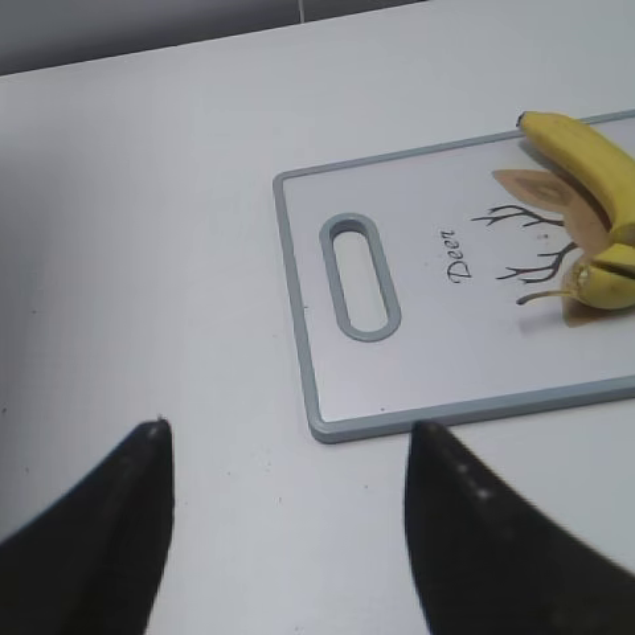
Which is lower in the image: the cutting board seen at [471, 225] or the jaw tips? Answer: The jaw tips are lower in the image.
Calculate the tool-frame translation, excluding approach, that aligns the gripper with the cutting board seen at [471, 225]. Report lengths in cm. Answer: It's 12.9 cm right and 4.1 cm down in the gripper's frame.
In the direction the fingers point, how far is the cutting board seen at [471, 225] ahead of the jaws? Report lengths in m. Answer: Close to 0.326 m.
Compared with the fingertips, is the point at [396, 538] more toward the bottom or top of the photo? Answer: The point at [396, 538] is nearer the bottom of the photo than the fingertips.
